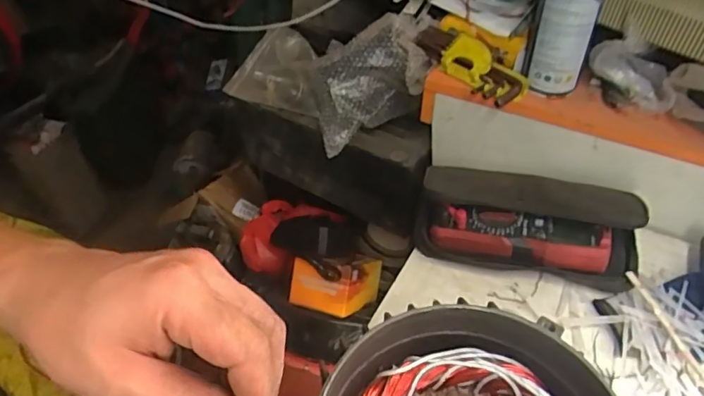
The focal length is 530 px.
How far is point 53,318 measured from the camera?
8.68 inches

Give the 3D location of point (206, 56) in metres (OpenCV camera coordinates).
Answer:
(-0.581, -0.567, 2.100)

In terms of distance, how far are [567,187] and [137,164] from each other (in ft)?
4.356

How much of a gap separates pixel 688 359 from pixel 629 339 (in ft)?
0.173

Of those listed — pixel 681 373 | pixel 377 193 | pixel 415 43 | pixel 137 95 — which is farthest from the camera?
pixel 137 95

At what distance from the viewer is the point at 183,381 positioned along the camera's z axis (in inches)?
8.97

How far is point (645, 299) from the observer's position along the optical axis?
0.529 m

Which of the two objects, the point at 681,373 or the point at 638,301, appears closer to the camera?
the point at 681,373

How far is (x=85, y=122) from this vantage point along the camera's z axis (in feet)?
4.977

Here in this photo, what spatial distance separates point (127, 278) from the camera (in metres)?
0.220

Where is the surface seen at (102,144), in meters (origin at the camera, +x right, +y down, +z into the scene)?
(-0.736, -0.159, 1.555)

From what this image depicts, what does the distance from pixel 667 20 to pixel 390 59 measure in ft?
1.032

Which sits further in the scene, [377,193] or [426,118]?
[377,193]

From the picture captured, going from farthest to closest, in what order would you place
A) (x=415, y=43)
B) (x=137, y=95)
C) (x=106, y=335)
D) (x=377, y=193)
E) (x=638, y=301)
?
(x=137, y=95) → (x=377, y=193) → (x=415, y=43) → (x=638, y=301) → (x=106, y=335)

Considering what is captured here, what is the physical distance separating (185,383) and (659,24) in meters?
0.558

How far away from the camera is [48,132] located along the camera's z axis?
5.003 ft

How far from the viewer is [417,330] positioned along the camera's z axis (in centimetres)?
32.9

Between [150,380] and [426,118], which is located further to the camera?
[426,118]

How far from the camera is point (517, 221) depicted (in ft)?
1.870

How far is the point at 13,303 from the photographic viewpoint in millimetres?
229

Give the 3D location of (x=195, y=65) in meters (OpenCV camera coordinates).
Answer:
(-0.642, -0.541, 2.152)

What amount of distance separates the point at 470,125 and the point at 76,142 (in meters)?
1.312
